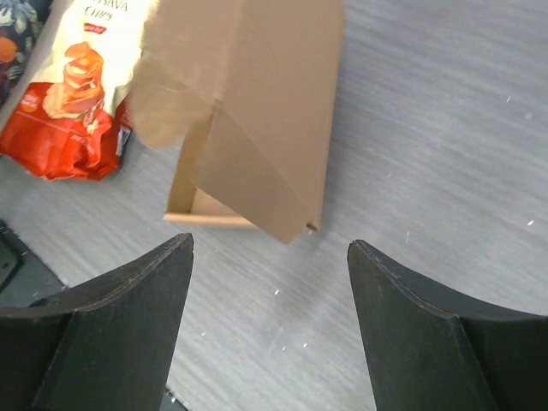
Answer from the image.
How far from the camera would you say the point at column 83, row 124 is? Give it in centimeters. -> 34.1 centimeters
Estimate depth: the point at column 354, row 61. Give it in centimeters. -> 32.7 centimeters
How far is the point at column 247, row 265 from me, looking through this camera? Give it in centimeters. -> 30.7 centimeters
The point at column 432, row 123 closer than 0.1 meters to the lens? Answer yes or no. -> no
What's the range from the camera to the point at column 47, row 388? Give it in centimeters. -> 6.1 centimeters
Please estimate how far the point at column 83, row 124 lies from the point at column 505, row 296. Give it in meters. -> 0.411 meters
